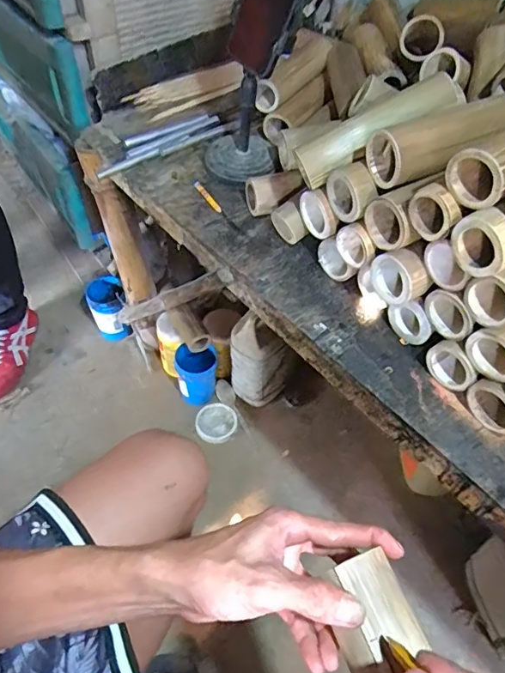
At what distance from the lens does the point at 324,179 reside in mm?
570

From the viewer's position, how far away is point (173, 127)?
2.695 ft

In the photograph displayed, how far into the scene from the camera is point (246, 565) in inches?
12.79

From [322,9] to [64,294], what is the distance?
3.034 ft

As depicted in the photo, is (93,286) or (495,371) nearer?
(495,371)

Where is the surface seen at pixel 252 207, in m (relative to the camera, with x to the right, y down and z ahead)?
(0.001, -0.177, 0.694)

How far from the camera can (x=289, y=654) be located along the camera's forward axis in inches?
32.34

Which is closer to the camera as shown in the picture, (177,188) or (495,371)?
(495,371)

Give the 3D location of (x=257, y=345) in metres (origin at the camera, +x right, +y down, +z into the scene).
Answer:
(0.009, 0.017, 0.978)

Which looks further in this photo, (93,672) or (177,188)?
(177,188)

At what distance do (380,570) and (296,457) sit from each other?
74.8 cm

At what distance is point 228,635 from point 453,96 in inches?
33.80

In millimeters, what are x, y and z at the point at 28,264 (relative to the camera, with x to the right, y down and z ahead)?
(-607, -194, 1377)

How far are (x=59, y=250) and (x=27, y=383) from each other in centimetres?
40.9

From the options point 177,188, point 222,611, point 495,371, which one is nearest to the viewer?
point 222,611

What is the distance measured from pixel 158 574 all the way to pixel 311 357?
1.060ft

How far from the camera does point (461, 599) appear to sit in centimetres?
86.6

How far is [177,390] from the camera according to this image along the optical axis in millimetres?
1122

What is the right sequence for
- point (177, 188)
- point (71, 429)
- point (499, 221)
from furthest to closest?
point (71, 429)
point (177, 188)
point (499, 221)

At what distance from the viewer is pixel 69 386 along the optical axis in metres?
1.18

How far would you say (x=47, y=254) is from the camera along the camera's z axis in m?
1.40

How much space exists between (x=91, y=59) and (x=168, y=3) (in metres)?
0.16

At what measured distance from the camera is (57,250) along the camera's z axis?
140.0 cm
